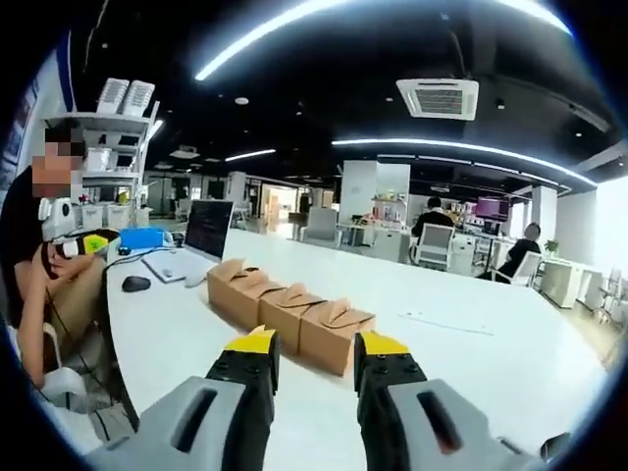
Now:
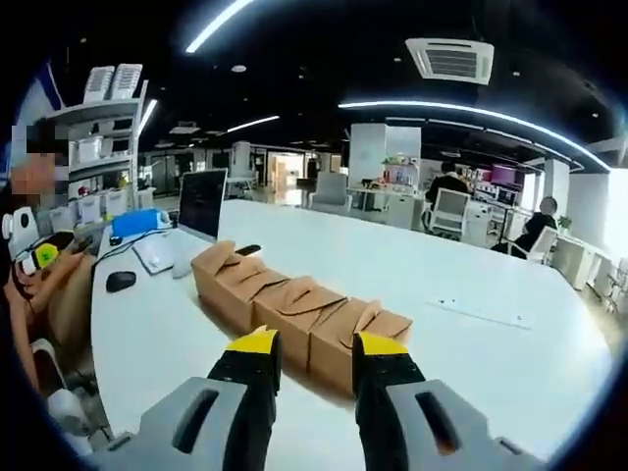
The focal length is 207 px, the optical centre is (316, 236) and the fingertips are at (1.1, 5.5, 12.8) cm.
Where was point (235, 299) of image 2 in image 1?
[245, 298]
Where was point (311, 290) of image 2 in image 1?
[303, 294]
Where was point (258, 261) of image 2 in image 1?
[263, 275]
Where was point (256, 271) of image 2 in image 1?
[262, 280]
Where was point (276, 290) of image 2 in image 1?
[276, 294]
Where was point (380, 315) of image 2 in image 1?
[351, 310]
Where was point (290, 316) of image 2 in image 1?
[287, 308]
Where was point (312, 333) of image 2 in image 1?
[302, 318]
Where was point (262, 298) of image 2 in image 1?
[266, 297]
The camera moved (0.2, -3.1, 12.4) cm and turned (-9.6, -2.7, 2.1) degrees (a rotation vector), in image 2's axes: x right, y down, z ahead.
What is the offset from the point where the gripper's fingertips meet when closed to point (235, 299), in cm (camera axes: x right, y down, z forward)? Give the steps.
Same point in image 1: (245, 298)
Lens distortion: small
Without the rotation = (245, 298) rotated by (9.6, 2.7, -2.1) degrees = (260, 263)
Disparity in y = 263 - 299 = -36 px
Pixels from centre = 263 - 236 = 27 px
Depth = (focal length * move down - pixels from centre * move ahead) / disparity = (207 * (-3.1) - 27 * 12.4) / (-36) = (-641.7 - 334.8) / (-36) = -976.5 / (-36) = 27.1 cm
Right of the camera: about -11.8 cm
Down from the camera: about 9.1 cm
Offset = (right, down, depth) - fingertips = (-11.8, 9.1, 27.1) - (1.1, 5.5, 12.8) = (-12.9, 3.6, 14.3) cm
Is that point where the fingertips would close? no
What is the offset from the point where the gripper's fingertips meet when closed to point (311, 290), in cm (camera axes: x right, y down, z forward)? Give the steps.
Same point in image 1: (303, 294)
Lens distortion: small
Without the rotation = (303, 294) rotated by (9.6, 2.7, -2.1) degrees = (314, 258)
Disparity in y = 258 - 290 = -32 px
Pixels from centre = 258 - 236 = 22 px
Depth = (focal length * move down - pixels from centre * move ahead) / disparity = (207 * (-3.1) - 22 * 12.4) / (-32) = (-641.7 - 272.8) / (-32) = -914.5 / (-32) = 28.6 cm
Right of the camera: about -0.8 cm
Down from the camera: about 7.7 cm
Offset = (right, down, depth) - fingertips = (-0.8, 7.7, 28.6) - (1.1, 5.5, 12.8) = (-1.9, 2.2, 15.8) cm
Is that point where the fingertips would close? no
